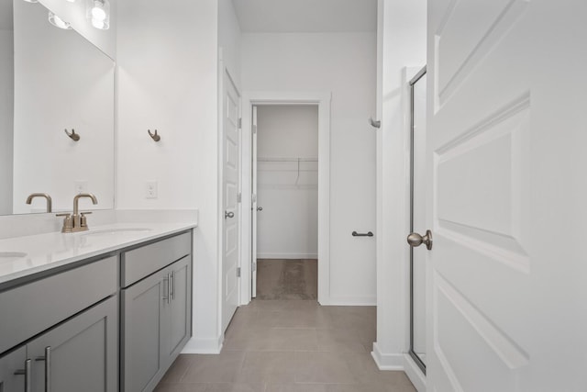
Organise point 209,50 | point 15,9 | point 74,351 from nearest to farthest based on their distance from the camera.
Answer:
point 74,351 → point 15,9 → point 209,50

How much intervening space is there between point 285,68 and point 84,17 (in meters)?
1.69

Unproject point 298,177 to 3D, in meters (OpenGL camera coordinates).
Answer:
(0.09, 0.32, -5.00)

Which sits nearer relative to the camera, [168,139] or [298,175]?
[168,139]

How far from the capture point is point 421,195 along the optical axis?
5.51ft

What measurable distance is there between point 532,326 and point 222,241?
192cm

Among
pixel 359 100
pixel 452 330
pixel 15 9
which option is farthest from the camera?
pixel 359 100

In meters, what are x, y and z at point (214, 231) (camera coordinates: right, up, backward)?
(-0.56, -0.25, -2.01)

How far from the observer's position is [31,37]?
1.39 meters

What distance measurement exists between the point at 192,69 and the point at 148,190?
90 centimetres

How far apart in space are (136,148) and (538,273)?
2.23 m

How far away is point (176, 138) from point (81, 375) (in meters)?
1.47

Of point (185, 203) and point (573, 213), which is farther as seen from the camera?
point (185, 203)

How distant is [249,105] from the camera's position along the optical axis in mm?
2912

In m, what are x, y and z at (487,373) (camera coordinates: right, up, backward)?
(0.34, -0.31, -0.51)

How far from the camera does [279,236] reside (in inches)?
197

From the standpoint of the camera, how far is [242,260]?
282cm

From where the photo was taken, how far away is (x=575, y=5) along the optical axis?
1.03 feet

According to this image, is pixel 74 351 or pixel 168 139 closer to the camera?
pixel 74 351

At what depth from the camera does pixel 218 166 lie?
79.7 inches

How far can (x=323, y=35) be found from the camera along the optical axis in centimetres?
294

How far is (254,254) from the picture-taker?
3.04m

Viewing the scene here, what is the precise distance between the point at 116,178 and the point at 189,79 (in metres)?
0.86
